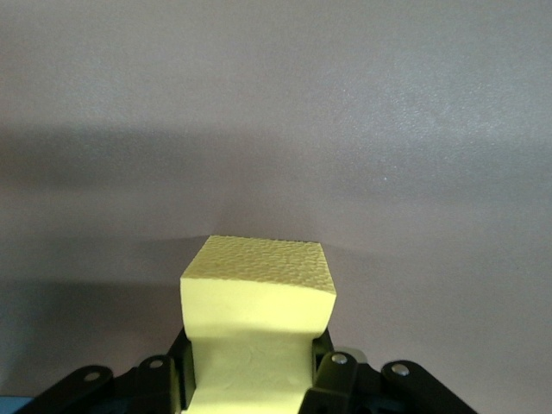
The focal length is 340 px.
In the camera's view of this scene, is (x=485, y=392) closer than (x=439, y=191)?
No

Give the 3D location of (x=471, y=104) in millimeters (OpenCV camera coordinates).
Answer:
(99, -53, 170)

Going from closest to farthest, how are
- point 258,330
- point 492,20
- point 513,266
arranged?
point 258,330 < point 492,20 < point 513,266

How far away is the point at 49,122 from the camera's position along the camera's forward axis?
0.559 ft

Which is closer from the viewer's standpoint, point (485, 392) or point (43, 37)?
point (43, 37)

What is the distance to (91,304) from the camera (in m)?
0.189

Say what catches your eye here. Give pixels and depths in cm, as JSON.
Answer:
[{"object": "yellow block", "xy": [256, 297], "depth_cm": 12.9}]

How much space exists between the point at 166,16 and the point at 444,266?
197 mm

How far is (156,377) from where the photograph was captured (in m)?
0.105

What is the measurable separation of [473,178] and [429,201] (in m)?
0.026

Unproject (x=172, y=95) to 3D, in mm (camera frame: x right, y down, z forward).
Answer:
(-53, -57, 168)

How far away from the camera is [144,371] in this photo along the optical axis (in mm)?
110

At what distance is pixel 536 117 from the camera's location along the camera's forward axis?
17.1 centimetres

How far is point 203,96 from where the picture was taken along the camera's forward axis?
16.8 centimetres

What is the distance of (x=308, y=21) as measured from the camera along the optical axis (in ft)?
0.529

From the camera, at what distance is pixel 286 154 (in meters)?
0.175

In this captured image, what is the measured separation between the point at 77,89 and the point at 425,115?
0.178 meters

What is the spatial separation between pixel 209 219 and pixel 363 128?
9.4cm
